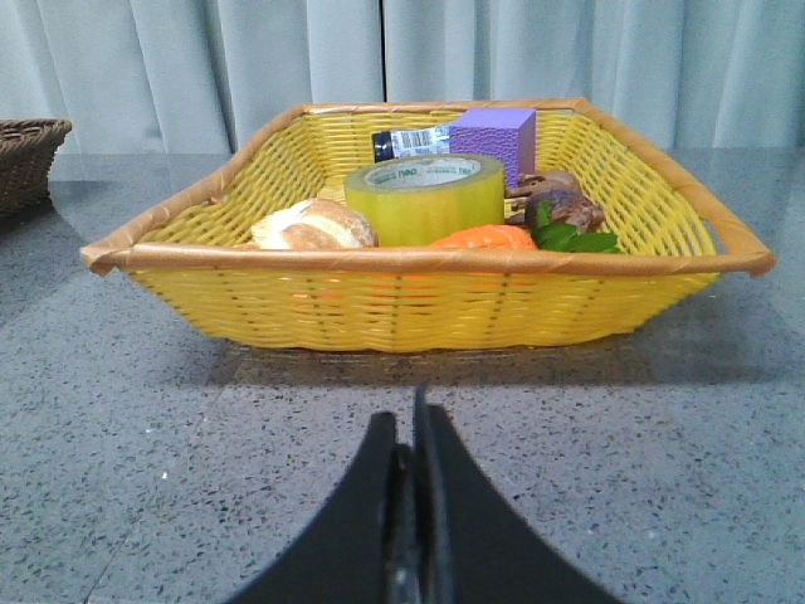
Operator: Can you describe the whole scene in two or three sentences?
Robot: A woven basket with a tan rim sits on a speckled grey surface, holding a mix of items that includes a roll of tape, a purple block and something orange. Part of a dark brown woven object shows at the left edge, and a pale curtain hangs behind. Dark gripper fingers reach in from the bottom of the view.
Operator: Quick one: fingertip distance to the yellow basket @ column 428, row 308? Answer in inches. Answer in JSON.
Robot: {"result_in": 6.4}
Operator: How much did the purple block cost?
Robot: The photo doesn't show what the purple block cost, so I can't tell.
Operator: Which of these is nearer to the robot's fingertips: the bread roll @ column 312, row 227 or the tape @ column 424, row 196? Answer in JSON.
Robot: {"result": "bread roll"}
Operator: What vertical offset, in the gripper frame, lies between the purple block @ column 491, row 132 and the gripper's approach axis? Answer in inches. Answer in JSON. Positive means down.
Robot: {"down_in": -0.5}
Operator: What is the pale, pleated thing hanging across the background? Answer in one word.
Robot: Curtain
